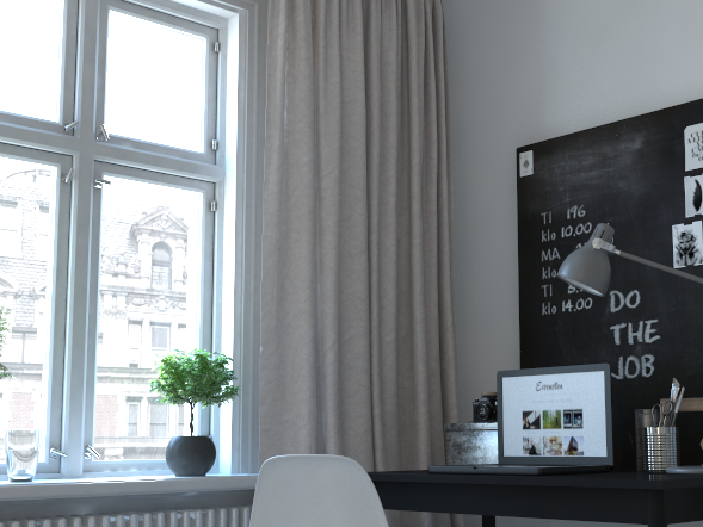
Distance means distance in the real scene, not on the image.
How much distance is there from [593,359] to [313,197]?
1.08 m

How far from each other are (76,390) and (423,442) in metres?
1.16

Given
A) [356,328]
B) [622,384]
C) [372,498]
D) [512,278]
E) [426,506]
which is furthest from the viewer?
[512,278]

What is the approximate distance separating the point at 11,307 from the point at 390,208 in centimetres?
132

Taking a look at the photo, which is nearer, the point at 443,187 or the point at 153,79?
the point at 153,79

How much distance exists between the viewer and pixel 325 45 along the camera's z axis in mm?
3696

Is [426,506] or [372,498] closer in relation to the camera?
[372,498]

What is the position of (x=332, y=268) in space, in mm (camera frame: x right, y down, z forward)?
(-62, 18, 3534)

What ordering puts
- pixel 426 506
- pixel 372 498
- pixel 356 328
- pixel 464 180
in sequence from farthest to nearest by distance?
1. pixel 464 180
2. pixel 356 328
3. pixel 426 506
4. pixel 372 498

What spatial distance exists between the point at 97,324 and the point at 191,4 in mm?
1154

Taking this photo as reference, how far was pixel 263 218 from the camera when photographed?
137 inches

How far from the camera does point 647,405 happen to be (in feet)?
10.7

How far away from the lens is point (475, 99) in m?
4.10

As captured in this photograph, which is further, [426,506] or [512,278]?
[512,278]

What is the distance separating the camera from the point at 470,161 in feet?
13.4

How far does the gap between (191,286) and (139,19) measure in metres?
0.91

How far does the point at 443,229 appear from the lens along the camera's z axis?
394 cm

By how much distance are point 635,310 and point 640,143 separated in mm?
549

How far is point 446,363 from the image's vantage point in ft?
12.6

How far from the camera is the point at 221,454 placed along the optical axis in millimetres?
3573

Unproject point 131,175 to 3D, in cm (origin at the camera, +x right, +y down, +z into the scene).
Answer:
(-71, -29, 354)

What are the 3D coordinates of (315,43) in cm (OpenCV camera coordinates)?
(-12, -76, 372)

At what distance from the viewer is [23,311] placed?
328 centimetres
